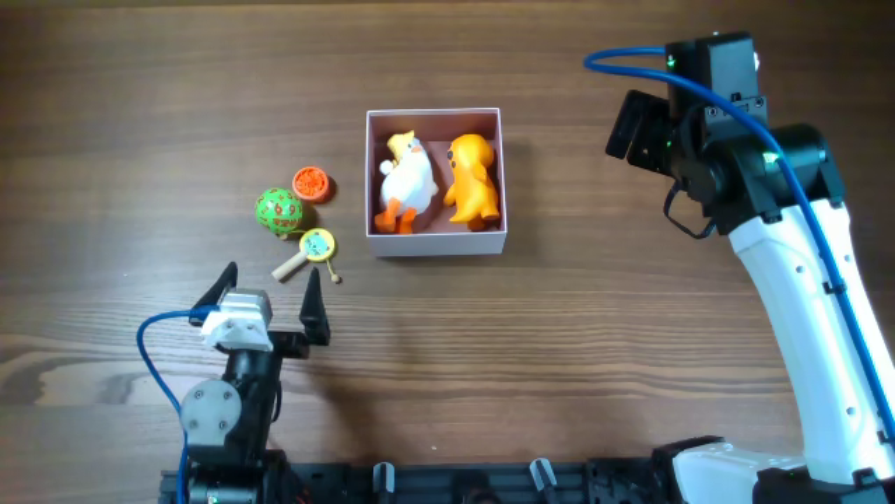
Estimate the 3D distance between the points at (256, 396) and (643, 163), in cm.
45.9
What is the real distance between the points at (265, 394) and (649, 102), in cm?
48.8
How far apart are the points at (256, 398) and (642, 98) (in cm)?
49.7
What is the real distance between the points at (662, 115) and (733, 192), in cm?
18.3
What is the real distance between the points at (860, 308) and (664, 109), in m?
0.265
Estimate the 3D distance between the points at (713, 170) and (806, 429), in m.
0.187
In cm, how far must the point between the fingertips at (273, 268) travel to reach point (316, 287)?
5.7
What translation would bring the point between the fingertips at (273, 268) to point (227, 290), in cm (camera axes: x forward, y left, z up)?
-0.1, 5.4, -2.6
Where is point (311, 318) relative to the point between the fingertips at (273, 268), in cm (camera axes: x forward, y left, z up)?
-6.2, -5.7, -5.2
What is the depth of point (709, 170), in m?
0.447
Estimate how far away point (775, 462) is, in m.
0.534
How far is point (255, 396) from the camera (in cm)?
66.5
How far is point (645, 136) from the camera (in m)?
0.614
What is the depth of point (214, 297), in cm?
70.8
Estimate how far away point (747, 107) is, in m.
0.483
